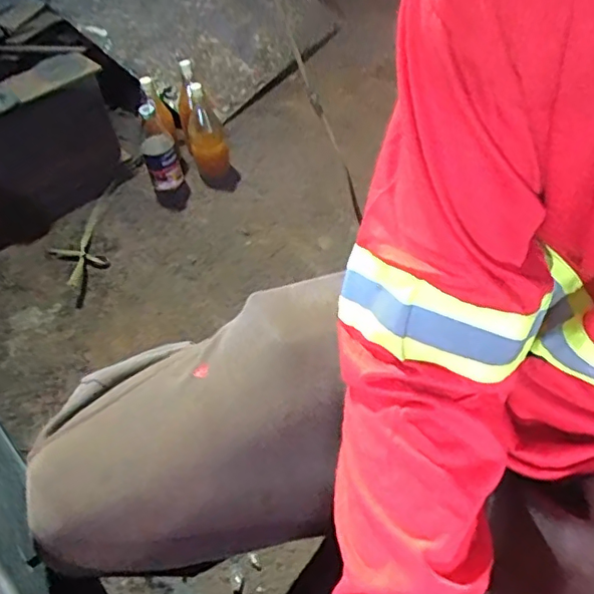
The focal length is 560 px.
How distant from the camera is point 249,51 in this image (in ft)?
4.398

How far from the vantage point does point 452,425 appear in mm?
328

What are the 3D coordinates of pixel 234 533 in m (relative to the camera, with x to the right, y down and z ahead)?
(-0.046, 0.172, 0.409)

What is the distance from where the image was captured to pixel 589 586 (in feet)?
1.001

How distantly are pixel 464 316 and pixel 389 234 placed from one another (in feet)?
0.201

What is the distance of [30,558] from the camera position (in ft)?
1.475

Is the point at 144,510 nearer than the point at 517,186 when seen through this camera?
No

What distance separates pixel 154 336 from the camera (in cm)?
89.6

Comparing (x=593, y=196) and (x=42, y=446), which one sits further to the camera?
(x=42, y=446)

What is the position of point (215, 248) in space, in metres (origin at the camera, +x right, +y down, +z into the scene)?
(-0.146, -0.087, 1.002)

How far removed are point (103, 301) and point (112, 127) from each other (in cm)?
47.9

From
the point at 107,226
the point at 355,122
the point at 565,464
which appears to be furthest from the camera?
the point at 355,122

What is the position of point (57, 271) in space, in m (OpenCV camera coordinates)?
(-0.422, -0.045, 0.993)

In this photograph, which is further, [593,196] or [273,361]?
[273,361]

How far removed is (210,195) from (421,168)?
84.8 cm

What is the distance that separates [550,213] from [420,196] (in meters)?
0.063

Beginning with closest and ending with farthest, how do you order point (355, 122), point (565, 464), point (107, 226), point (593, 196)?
1. point (593, 196)
2. point (565, 464)
3. point (107, 226)
4. point (355, 122)

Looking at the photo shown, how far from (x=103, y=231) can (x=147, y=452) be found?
29.31 inches

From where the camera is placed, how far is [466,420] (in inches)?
13.17

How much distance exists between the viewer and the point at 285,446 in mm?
399

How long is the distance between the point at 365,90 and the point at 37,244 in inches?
31.02

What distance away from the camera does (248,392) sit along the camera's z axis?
0.399 meters

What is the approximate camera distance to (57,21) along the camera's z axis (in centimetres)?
113.1
